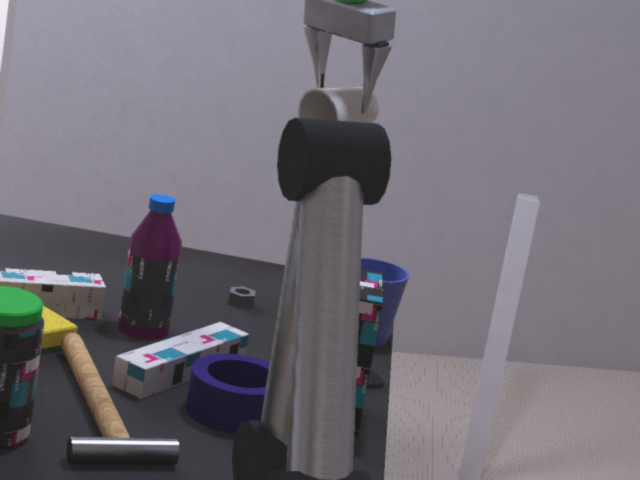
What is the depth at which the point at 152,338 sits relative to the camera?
85.77 inches

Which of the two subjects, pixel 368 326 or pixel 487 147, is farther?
pixel 487 147

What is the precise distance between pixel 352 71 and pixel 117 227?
2.338ft

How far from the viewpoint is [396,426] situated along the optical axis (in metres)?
4.418

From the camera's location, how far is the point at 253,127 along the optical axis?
4602mm

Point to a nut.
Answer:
[241,297]

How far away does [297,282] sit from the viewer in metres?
1.572

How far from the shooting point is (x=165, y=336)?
86.38 inches

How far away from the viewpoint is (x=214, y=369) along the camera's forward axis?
2.024 metres

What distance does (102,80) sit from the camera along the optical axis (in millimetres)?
4484

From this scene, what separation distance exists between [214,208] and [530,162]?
2.754ft

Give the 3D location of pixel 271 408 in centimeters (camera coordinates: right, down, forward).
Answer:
(-4.4, 15.4, 166.4)

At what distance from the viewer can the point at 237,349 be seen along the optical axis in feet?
7.020

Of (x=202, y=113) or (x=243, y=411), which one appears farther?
(x=202, y=113)

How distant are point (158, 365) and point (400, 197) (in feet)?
9.079

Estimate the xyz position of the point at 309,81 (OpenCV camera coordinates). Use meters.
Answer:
(-0.026, -0.398, 4.590)

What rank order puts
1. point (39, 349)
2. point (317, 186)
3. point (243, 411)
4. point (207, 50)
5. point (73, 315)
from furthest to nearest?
1. point (207, 50)
2. point (73, 315)
3. point (243, 411)
4. point (39, 349)
5. point (317, 186)

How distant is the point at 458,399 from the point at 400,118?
73.2 cm
